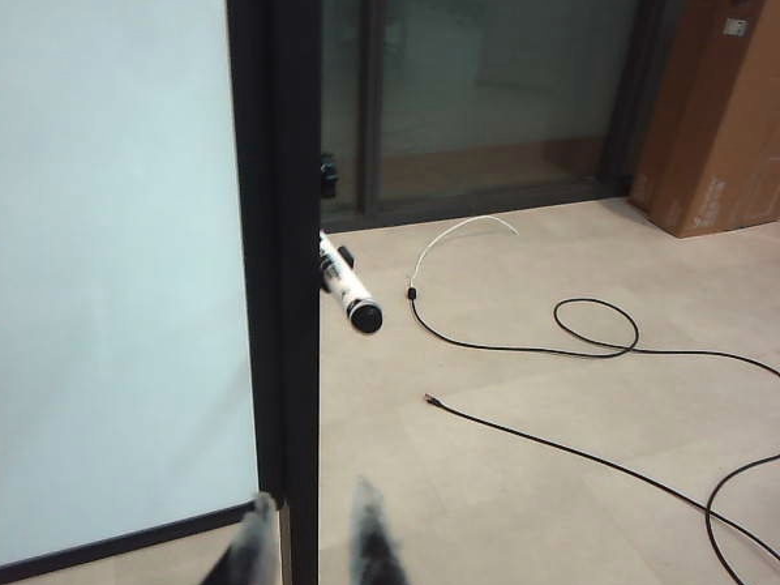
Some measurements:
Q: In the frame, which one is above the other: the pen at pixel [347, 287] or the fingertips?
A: the pen at pixel [347, 287]
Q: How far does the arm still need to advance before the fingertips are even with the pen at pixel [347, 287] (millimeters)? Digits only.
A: 179
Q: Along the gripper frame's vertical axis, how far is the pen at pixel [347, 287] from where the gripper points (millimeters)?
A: 67 down
